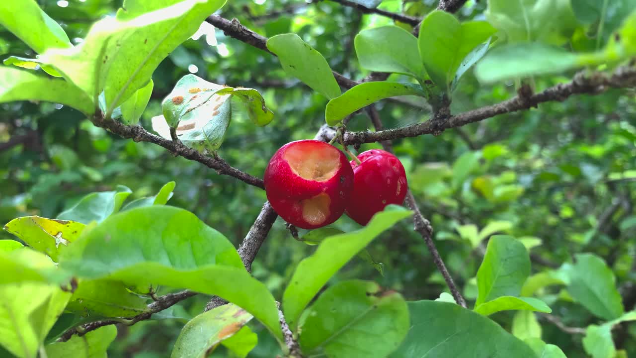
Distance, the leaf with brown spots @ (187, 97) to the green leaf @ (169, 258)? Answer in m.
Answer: 0.063m
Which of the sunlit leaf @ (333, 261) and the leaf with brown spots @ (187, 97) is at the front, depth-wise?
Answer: the sunlit leaf
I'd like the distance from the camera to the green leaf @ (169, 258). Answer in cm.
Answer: 13.9cm
